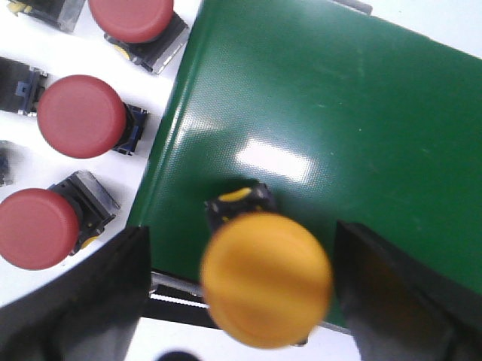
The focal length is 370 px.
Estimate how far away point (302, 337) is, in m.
0.116
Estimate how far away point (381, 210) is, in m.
0.185
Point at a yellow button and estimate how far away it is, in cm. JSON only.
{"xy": [266, 280], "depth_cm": 11.3}
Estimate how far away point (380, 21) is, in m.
0.179
